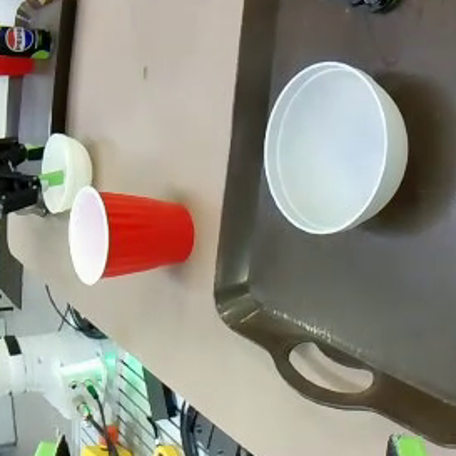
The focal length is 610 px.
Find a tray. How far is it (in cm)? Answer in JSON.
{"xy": [406, 296], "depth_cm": 40.3}
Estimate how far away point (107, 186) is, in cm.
80.4
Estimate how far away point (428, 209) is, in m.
0.382
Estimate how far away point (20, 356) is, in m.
1.114
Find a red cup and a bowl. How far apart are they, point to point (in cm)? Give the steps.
Red cup: at (121, 234), depth ~ 57.1 cm
Bowl: at (336, 139), depth ~ 43.0 cm
Offset in the image plane ~ 18.9 cm
Depth offset = 57.1 - 43.0 = 14.1 cm
Total distance = sqrt(offset in the image plane**2 + depth offset**2) = sqrt(18.9**2 + 14.1**2) = 23.6 cm
